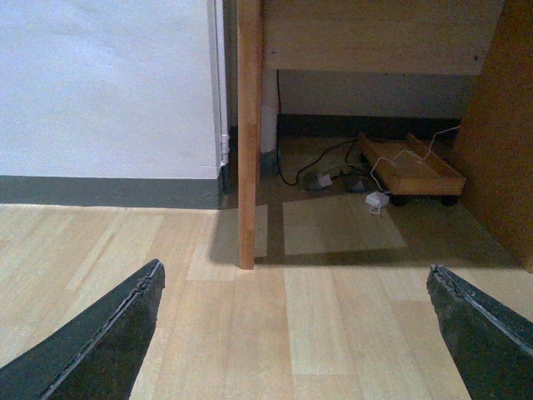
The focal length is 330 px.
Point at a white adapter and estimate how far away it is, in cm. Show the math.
Location: (376, 199)
Endpoints: (366, 196), (387, 203)
Apparent size = √((387 − 366)² + (203 − 196)²) = 22 px
Real size ≈ 7.3 cm
Depth = focal length × real size / apparent size = 330 × 7.3 / 22 = 109.5 cm
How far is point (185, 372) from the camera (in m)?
0.604
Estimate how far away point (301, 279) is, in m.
0.816
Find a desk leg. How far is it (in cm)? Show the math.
Location: (251, 87)
Endpoints: (238, 134), (259, 134)
Apparent size = 259 − 238 = 21 px
Real size ≈ 4.2 cm
Depth = focal length × real size / apparent size = 330 × 4.2 / 21 = 66.0 cm
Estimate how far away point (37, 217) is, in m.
1.025
